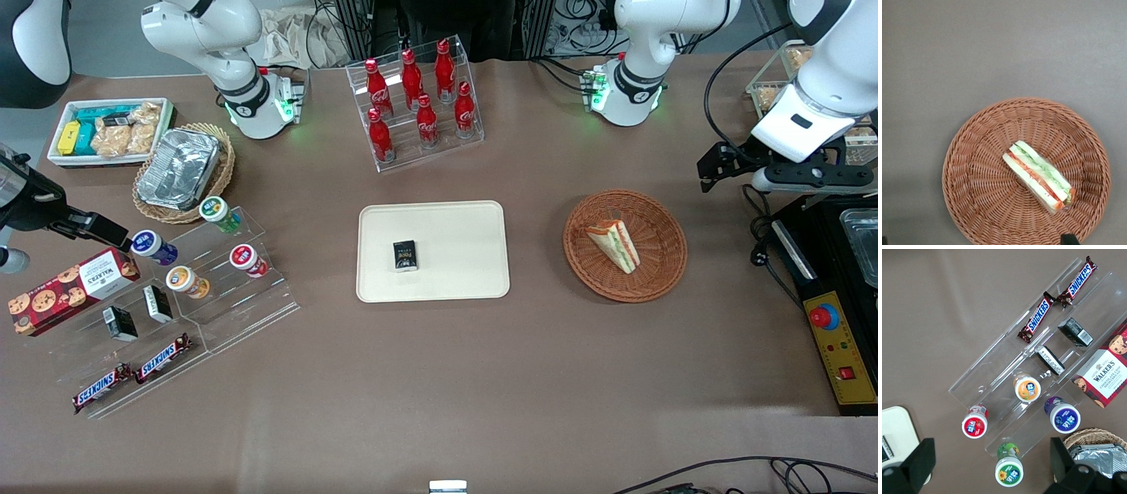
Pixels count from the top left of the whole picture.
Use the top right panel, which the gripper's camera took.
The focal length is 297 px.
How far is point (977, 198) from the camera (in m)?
0.566
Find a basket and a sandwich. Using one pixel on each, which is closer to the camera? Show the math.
Basket: pixel (987, 182), depth ≈ 56.1 cm
Sandwich: pixel (1039, 176), depth ≈ 47.9 cm
Depths: 47.9 < 56.1
Closer: sandwich
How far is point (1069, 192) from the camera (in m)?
0.447
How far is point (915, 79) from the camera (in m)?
0.553
